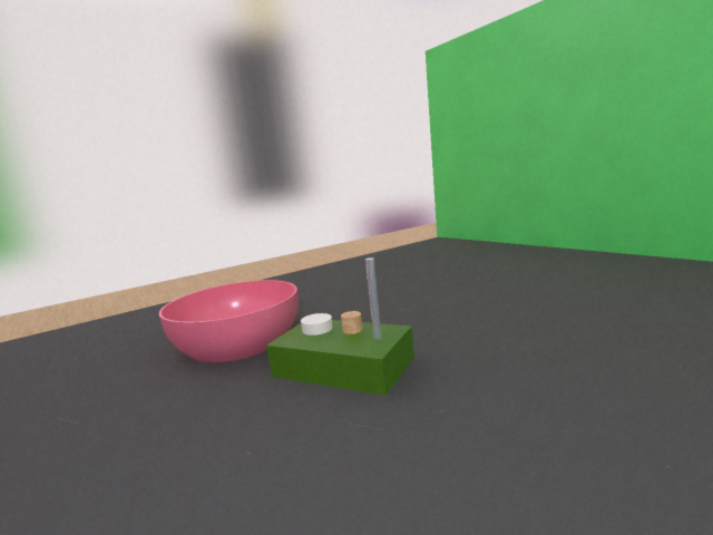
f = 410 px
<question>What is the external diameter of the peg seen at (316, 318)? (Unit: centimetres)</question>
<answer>2.7 cm.</answer>
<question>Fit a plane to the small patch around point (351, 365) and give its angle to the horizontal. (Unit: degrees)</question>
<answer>90 degrees.</answer>
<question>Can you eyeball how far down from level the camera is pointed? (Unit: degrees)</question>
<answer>13 degrees.</answer>
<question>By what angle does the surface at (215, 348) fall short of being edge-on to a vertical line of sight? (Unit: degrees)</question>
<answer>24 degrees.</answer>
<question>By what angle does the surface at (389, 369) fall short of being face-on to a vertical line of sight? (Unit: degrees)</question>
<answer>90 degrees.</answer>
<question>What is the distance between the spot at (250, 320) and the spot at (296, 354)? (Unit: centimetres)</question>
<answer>6.7 cm.</answer>
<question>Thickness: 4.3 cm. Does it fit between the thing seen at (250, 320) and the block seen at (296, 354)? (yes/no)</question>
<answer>No.</answer>
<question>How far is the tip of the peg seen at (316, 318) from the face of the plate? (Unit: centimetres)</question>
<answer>1.0 cm.</answer>
